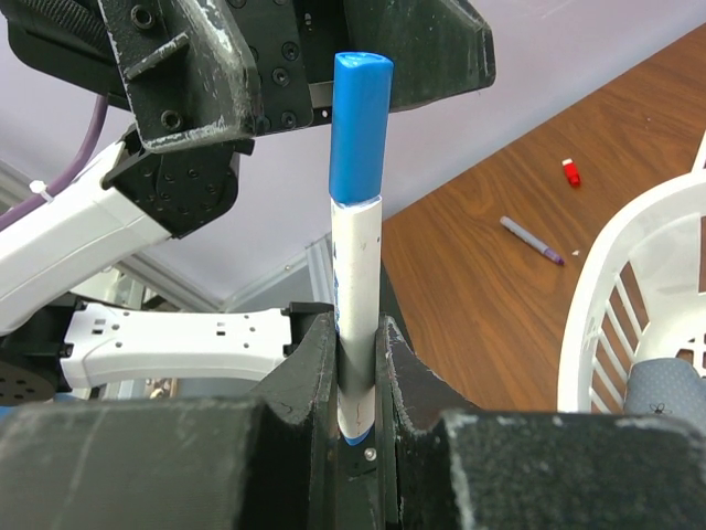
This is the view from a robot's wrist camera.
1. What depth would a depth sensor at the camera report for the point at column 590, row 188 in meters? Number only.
0.521
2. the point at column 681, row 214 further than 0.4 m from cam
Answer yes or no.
no
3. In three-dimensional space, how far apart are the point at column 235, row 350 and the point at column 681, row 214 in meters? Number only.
0.373
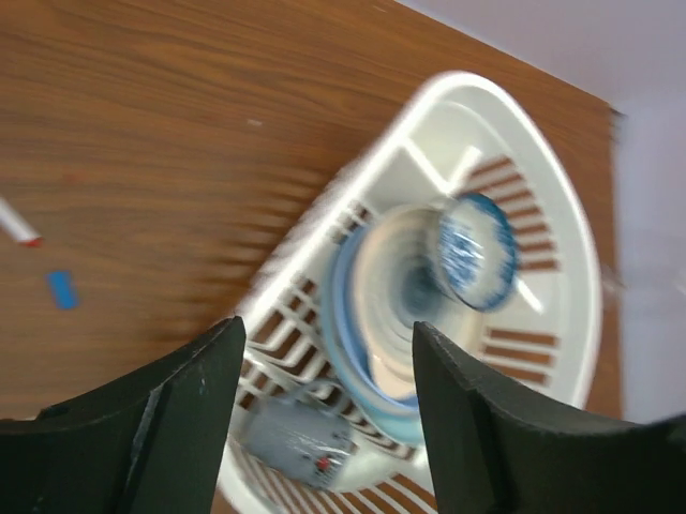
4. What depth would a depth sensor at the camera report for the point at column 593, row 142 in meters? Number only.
0.769
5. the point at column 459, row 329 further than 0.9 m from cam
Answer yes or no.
no
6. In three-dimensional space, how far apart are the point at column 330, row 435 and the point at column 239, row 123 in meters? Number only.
0.313
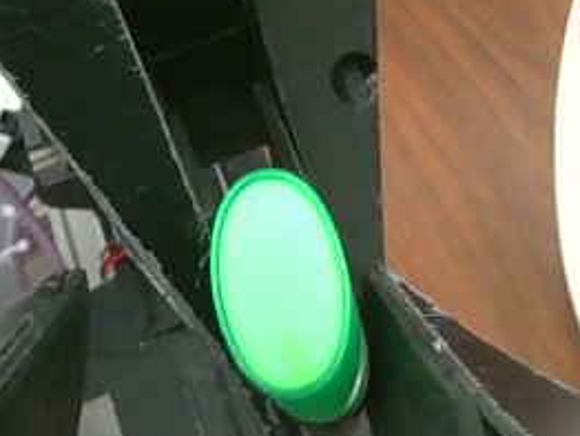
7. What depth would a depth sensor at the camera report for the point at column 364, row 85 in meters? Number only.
0.146
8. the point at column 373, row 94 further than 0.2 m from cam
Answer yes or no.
no
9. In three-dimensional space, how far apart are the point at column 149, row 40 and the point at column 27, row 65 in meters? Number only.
0.035
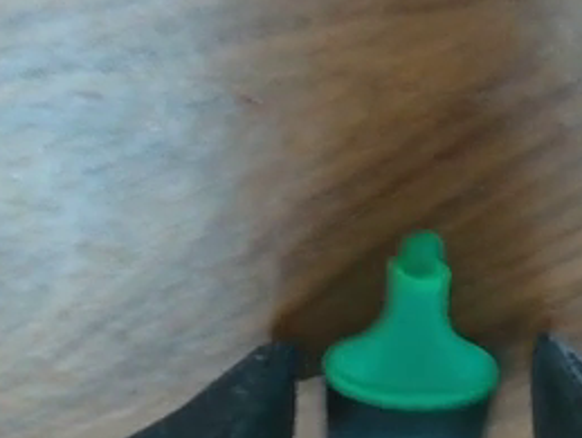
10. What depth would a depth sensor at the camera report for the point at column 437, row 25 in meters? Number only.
0.119
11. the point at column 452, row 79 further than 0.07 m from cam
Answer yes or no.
yes
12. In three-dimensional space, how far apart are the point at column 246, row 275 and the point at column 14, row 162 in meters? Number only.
0.038
